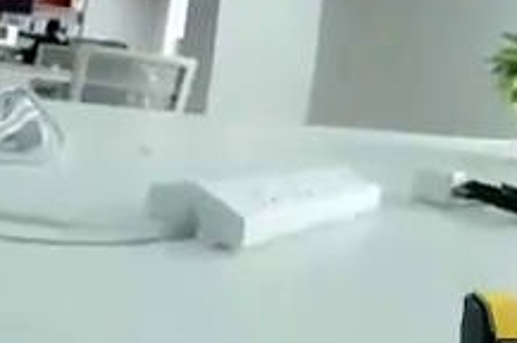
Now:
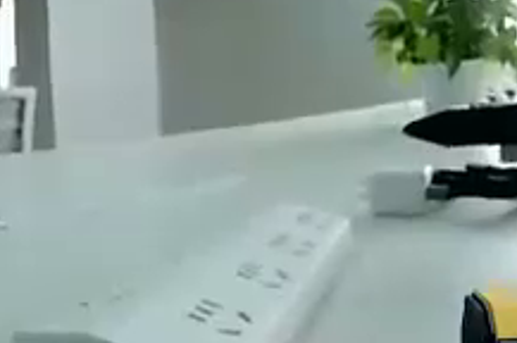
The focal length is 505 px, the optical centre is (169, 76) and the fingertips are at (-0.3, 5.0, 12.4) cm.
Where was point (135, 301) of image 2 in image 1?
[222, 178]
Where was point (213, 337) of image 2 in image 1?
[253, 198]
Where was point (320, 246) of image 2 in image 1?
[346, 188]
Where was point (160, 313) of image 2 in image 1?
[230, 184]
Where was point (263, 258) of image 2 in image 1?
[302, 183]
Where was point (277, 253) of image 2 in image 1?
[313, 184]
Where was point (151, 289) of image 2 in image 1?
[230, 177]
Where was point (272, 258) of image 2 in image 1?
[308, 185]
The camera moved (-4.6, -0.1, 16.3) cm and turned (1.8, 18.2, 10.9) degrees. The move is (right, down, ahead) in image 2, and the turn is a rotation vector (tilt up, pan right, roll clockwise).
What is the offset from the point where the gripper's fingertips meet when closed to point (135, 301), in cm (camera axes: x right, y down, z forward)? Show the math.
Same point in image 1: (222, 178)
Lens distortion: too large to triangulate
Depth ≈ 18.9 cm
Right of the camera ≈ -1.4 cm
Down from the camera ≈ 9.1 cm
From the fingertips = (right, down, depth) - fingertips = (-1.4, 9.1, 18.9) - (-0.3, 5.0, 12.4) = (-1.1, 4.1, 6.5) cm
Would closing now pinch that exact spot? no
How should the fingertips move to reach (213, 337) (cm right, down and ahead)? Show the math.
Same point in image 1: (253, 198)
Lens distortion: too large to triangulate
Depth ≈ 16.0 cm
Right of the camera ≈ 1.5 cm
Down from the camera ≈ 9.1 cm
From the fingertips = (right, down, depth) - fingertips = (1.5, 9.1, 16.0) - (-0.3, 5.0, 12.4) = (1.8, 4.1, 3.6) cm
Would closing now pinch that exact spot? no
